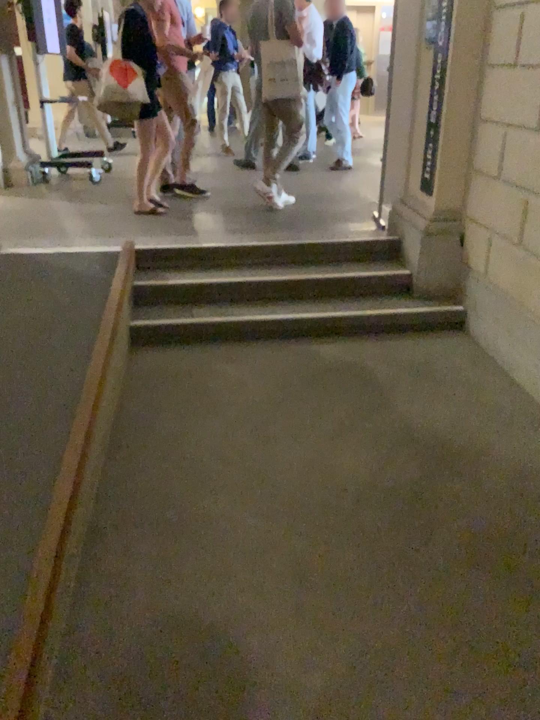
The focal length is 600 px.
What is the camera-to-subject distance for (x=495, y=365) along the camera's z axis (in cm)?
330

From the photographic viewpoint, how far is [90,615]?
181 centimetres

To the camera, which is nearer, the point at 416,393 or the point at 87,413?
the point at 87,413

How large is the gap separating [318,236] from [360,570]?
2.76 meters

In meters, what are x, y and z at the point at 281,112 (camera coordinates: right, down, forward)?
(0.10, -1.88, 4.75)

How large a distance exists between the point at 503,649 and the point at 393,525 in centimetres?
55

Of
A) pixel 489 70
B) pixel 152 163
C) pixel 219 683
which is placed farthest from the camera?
pixel 152 163

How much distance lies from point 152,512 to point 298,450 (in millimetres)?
688

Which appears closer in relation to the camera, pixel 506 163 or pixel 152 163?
pixel 506 163

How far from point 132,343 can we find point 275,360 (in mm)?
837

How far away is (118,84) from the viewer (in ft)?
14.3

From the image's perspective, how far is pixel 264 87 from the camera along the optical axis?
15.1 ft

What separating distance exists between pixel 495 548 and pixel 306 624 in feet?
2.39

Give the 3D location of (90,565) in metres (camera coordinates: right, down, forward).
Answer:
(-0.59, 0.71, 2.00)

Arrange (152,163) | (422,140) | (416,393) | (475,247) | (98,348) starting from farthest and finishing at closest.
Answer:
(152,163) → (422,140) → (475,247) → (416,393) → (98,348)

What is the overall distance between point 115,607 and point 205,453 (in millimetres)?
840

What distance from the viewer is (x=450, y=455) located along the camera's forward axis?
2.55m

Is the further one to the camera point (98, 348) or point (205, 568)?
point (98, 348)

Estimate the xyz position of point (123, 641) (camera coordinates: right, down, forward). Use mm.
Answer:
(-417, 831, 1736)

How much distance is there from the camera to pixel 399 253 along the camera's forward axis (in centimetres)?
408

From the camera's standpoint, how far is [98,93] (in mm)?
4359

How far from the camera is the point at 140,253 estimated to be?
3.95 metres

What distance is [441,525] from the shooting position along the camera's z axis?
85.4 inches
